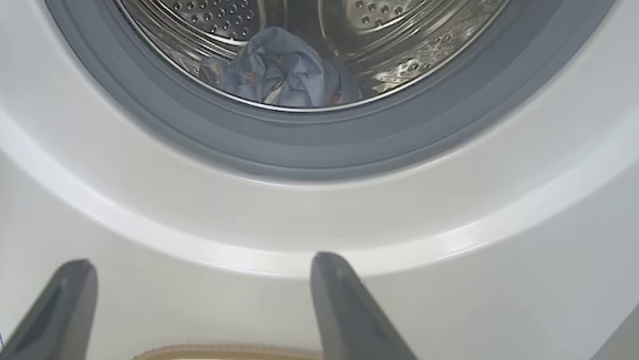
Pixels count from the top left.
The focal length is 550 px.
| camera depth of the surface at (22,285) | 39.4 cm |
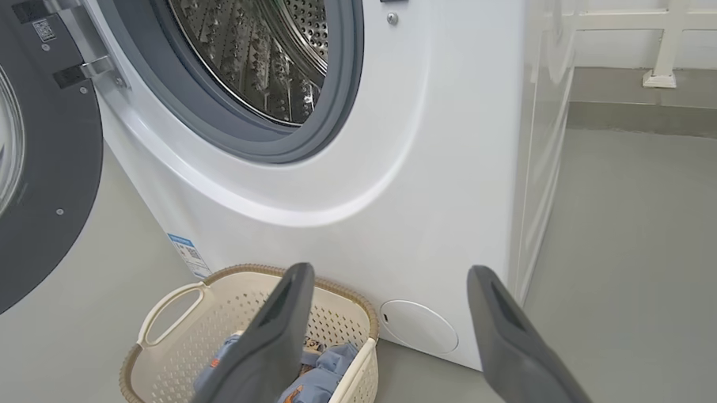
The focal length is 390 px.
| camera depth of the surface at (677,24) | 79.4 cm |
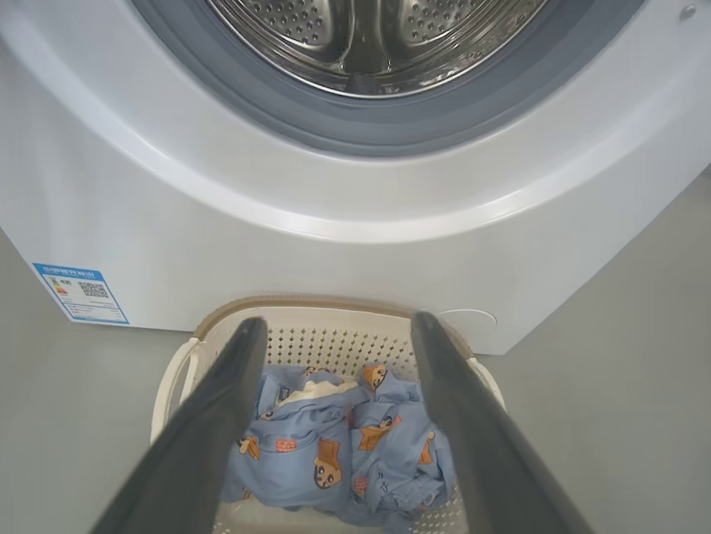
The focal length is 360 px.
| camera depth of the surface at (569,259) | 36.9 cm |
